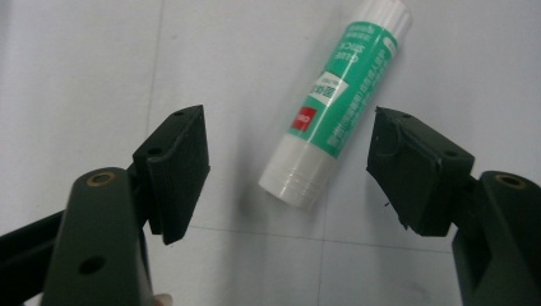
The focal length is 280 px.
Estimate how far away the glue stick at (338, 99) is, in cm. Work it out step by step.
True size: about 2.5 cm
Edges: (312, 85), (363, 113)
Apparent size = sqrt((363 - 312)^2 + (113 - 85)^2) = 58 px
Distance from the camera = focal length * true size / apparent size = 280 * 2.5 / 58 = 12.1 cm
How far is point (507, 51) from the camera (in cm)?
13.7
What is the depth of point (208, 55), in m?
0.141
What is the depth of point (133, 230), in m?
0.058
